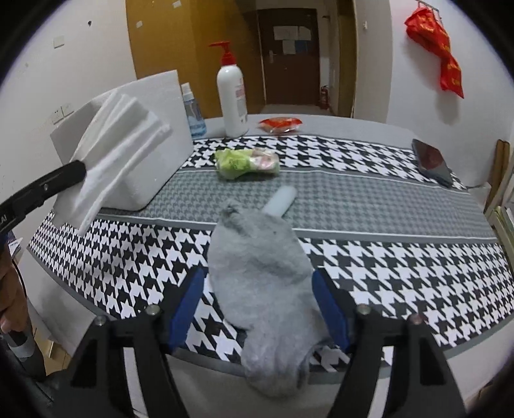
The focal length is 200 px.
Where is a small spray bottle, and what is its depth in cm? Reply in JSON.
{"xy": [193, 113], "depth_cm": 36.8}
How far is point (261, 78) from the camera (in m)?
2.896
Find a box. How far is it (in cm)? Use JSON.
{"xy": [161, 103], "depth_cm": 22.2}
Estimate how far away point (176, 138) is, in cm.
27.9
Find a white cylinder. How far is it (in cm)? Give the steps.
Position in the image: (281, 199)
Opposite edges: (273, 195), (289, 208)
Span in the image = √((289 - 273)² + (208 - 195)²) = 21 px
True span ≈ 2.2 cm
Distance = focal length × true span / span in the image = 200 × 2.2 / 21 = 21.0 cm
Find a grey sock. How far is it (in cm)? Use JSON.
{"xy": [260, 283], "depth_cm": 14.3}
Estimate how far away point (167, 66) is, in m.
1.024
